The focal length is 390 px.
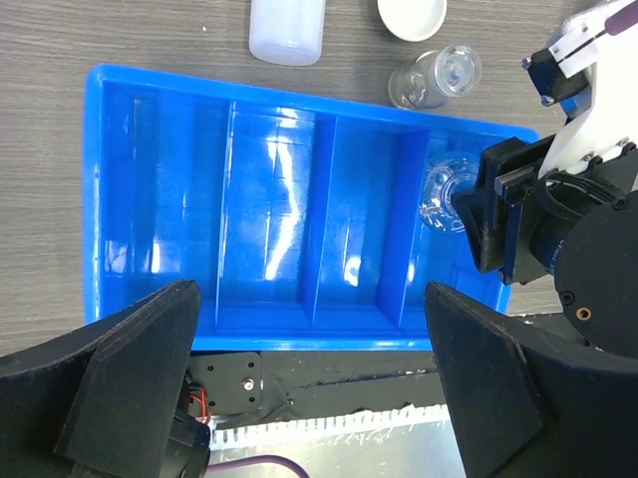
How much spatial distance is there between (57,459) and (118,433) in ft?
0.060

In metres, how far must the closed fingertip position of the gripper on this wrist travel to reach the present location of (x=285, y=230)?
0.235

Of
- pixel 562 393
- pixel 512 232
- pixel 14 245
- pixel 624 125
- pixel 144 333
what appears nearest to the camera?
pixel 562 393

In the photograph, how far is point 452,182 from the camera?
0.338 m

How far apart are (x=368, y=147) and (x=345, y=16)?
11.9cm

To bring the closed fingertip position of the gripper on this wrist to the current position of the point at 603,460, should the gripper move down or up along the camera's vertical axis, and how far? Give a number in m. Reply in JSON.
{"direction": "down", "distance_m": 0.017}

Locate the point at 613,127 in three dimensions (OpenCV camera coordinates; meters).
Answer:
(0.145, -0.056, 0.191)

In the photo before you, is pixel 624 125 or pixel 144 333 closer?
pixel 144 333

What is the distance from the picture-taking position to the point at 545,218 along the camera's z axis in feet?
0.703

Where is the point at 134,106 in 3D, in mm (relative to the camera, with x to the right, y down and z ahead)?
(-155, -113, 324)

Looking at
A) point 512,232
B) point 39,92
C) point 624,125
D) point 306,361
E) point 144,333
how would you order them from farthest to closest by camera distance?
point 306,361 → point 39,92 → point 512,232 → point 624,125 → point 144,333

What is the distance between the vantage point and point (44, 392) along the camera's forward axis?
0.064 m

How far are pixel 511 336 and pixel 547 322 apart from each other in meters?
0.460

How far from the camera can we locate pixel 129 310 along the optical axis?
0.108 m

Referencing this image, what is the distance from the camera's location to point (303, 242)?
385 mm

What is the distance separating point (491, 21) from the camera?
1.250ft

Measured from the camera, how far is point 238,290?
15.05 inches

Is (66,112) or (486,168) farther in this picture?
(66,112)

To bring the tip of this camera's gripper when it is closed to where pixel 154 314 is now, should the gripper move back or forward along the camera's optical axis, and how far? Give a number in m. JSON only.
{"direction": "back", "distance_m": 0.042}

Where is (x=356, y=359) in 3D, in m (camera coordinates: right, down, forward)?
(0.040, 0.131, 0.431)

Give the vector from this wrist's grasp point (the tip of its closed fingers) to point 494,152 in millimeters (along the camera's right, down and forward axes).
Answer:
(100, -67, 66)

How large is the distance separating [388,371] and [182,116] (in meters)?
0.340

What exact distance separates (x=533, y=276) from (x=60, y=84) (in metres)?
0.386

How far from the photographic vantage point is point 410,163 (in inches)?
14.05

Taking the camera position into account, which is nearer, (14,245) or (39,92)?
(39,92)

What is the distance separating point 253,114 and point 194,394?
0.923 feet

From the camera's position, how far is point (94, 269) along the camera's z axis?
26.5 centimetres
